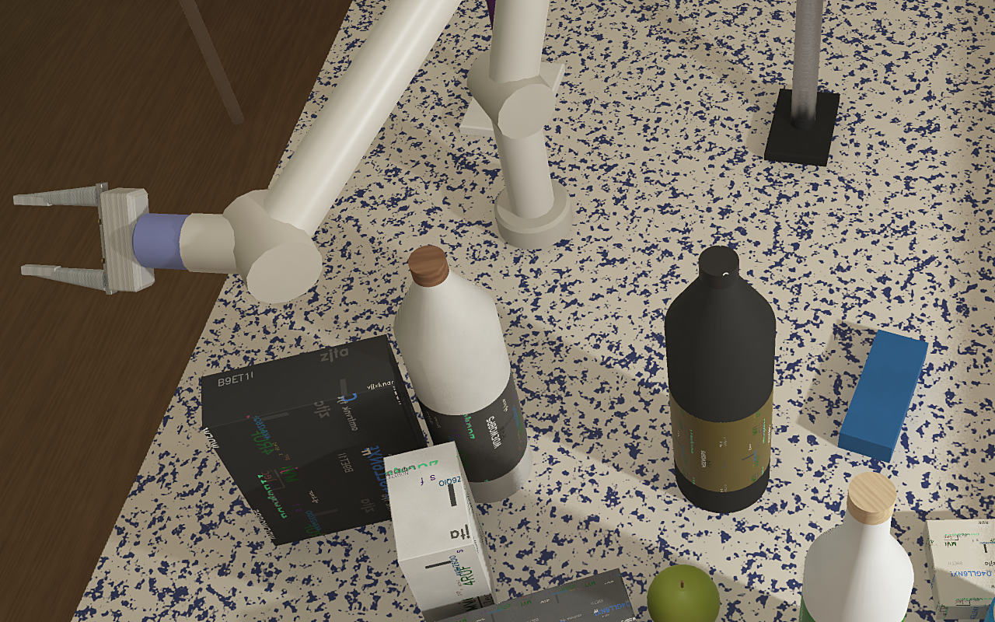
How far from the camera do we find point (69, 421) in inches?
89.75

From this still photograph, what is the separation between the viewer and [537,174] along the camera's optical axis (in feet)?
4.28

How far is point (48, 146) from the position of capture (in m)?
2.77

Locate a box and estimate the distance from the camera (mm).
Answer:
(438, 532), 996 mm

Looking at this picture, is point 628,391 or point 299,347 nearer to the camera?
point 628,391

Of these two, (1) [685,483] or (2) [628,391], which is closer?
(1) [685,483]

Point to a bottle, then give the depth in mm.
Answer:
(720, 386), 976 mm

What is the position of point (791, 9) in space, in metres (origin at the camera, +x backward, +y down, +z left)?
(-1.551, -0.379, -0.370)

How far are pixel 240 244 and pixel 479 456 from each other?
29.1cm

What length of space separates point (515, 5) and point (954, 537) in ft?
2.02

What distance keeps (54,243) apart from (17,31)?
782mm

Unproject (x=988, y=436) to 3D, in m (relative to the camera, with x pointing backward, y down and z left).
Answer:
(-1.145, 0.117, -0.456)

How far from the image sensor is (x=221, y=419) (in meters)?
1.03

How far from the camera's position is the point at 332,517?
116.4 centimetres

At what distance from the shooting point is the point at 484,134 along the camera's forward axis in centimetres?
148.9

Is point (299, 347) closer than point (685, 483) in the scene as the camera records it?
No

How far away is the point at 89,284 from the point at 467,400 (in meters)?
0.34

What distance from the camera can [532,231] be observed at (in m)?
1.34

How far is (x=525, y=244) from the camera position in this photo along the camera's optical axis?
53.54 inches
